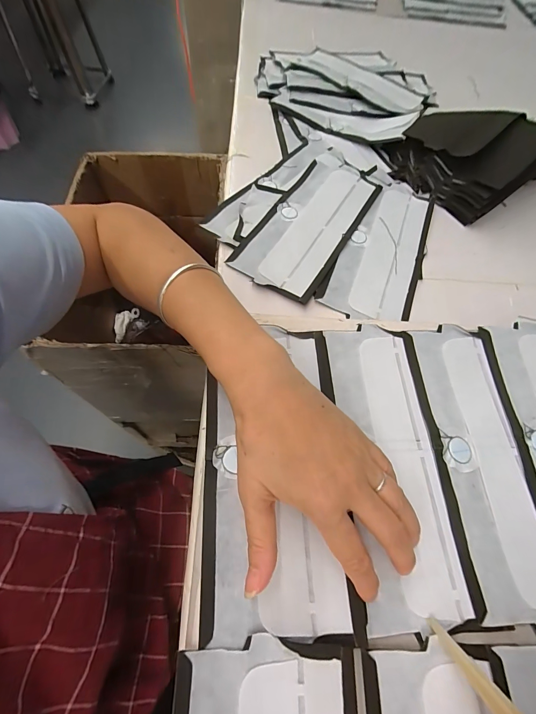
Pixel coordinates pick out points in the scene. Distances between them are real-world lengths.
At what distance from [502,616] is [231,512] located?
20.0 cm

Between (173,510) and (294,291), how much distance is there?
320 millimetres

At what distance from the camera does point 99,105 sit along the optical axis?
162.5cm

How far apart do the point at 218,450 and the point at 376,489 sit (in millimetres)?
121

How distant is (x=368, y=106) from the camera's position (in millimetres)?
526

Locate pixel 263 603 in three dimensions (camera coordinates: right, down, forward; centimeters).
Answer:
(-0.3, 16.3, 21.3)

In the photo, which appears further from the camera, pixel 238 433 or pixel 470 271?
pixel 470 271

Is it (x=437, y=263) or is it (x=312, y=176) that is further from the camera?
(x=312, y=176)

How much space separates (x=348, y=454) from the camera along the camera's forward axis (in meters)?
0.211

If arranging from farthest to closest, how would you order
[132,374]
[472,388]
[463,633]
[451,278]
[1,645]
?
1. [132,374]
2. [451,278]
3. [472,388]
4. [463,633]
5. [1,645]

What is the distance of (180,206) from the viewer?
616mm

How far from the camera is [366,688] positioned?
20.1 cm

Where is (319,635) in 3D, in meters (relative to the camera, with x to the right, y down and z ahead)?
(0.034, 0.184, 0.212)

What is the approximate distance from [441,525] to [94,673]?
0.273 m

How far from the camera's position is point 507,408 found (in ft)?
0.963

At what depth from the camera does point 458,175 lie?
0.426 m

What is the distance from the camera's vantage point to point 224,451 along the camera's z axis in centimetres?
25.7

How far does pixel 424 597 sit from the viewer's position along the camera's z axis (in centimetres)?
22.6

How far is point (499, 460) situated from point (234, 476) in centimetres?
22.1

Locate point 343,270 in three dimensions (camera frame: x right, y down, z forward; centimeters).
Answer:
(9.0, -10.3, 38.3)

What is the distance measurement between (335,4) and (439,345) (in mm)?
880

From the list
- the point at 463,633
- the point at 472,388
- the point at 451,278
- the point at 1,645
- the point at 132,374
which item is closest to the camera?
the point at 1,645

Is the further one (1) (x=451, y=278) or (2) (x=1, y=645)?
(1) (x=451, y=278)
